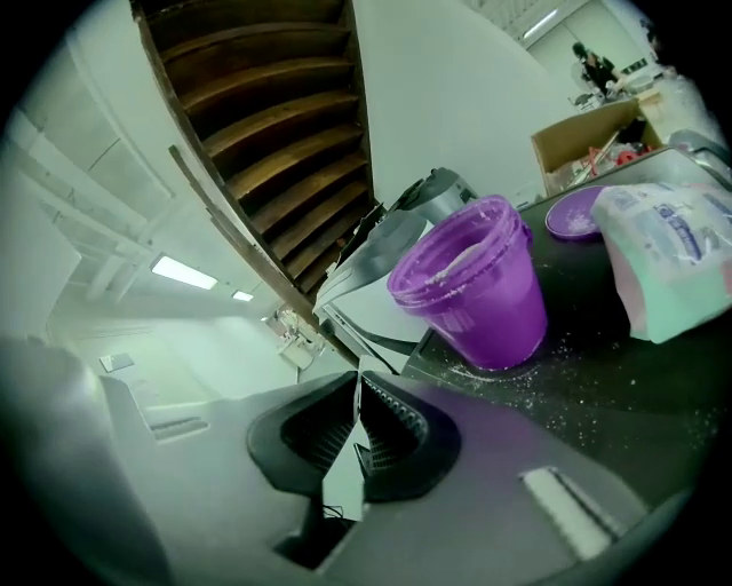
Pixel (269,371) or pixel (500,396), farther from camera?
pixel (269,371)
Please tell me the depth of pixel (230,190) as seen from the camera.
~0.74 m
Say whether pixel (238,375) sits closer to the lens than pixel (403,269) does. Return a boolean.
false
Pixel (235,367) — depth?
~1.90 m
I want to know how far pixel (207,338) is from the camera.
~1.85 m
